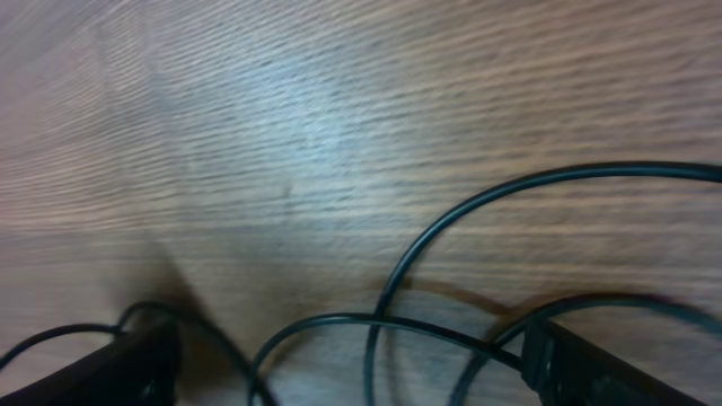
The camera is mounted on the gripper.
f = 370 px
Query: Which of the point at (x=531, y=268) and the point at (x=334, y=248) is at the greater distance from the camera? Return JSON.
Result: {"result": "point at (x=334, y=248)"}
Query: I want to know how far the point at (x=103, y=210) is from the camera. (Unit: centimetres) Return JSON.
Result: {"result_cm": 19.8}
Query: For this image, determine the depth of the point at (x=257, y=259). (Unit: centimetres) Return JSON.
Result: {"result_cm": 15.0}
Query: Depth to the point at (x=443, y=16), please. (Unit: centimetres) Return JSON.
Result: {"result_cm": 10.3}
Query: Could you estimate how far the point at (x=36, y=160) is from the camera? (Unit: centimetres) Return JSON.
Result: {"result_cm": 22.4}
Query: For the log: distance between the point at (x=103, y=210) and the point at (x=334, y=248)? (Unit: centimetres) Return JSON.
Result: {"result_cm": 14.7}
